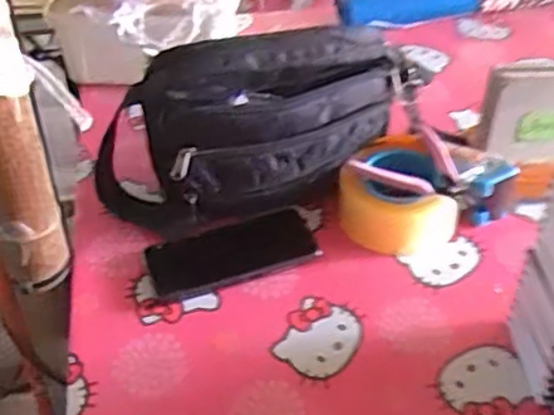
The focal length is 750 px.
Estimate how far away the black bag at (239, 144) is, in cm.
75.3
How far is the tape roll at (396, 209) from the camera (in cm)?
77.1
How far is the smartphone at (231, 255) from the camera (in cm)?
72.9
